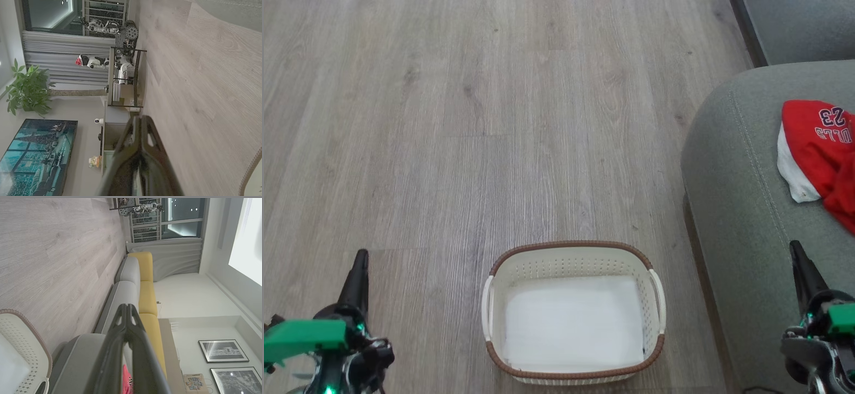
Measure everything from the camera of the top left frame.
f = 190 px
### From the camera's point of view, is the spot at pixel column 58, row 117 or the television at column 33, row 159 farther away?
That would be the spot at pixel column 58, row 117.

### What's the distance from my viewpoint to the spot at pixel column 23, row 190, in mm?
Approximately 2064mm.

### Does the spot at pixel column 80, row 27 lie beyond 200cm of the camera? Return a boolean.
True

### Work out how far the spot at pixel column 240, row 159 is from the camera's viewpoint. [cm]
Roughly 71.6cm.

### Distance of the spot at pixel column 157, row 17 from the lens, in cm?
Maybe 197.1cm.

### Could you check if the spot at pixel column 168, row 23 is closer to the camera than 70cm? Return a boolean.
False

